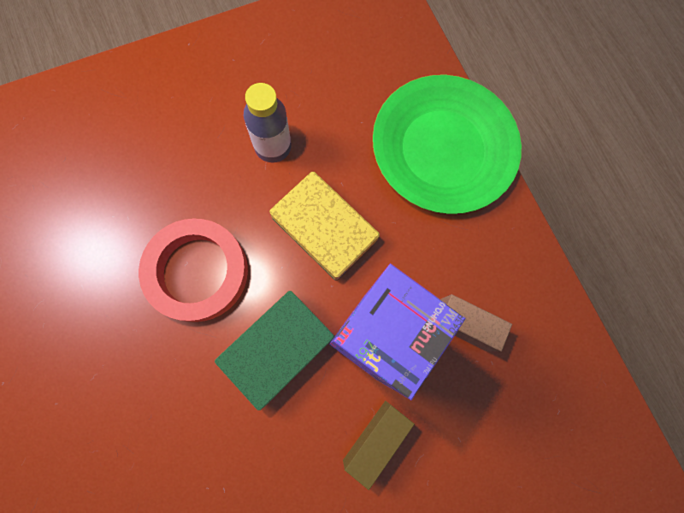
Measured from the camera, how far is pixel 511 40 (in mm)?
1466

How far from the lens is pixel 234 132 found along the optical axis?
0.53 metres

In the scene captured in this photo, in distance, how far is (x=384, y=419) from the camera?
425mm

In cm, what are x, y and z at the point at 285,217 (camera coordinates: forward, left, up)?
(47.8, 6.2, 4.3)

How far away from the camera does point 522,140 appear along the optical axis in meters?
1.39

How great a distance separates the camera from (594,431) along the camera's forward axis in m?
0.47

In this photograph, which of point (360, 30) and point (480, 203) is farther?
point (360, 30)

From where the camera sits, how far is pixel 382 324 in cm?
29.3

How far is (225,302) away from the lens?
45.8cm

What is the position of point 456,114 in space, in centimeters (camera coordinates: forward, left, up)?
(54.0, -14.5, 17.9)

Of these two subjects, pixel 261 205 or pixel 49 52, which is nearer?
pixel 261 205

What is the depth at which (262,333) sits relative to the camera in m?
0.44

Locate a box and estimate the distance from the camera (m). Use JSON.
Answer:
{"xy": [398, 332], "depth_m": 0.292}

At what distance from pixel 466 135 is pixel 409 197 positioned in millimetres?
119

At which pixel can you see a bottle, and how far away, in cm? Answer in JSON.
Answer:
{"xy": [267, 123], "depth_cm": 44.0}

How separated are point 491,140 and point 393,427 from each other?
35.6 centimetres

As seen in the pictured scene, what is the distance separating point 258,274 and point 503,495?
0.35 meters

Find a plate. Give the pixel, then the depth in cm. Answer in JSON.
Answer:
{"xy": [446, 144], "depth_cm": 53.1}

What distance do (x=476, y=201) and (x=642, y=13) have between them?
5.163 feet

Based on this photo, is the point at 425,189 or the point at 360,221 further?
the point at 425,189
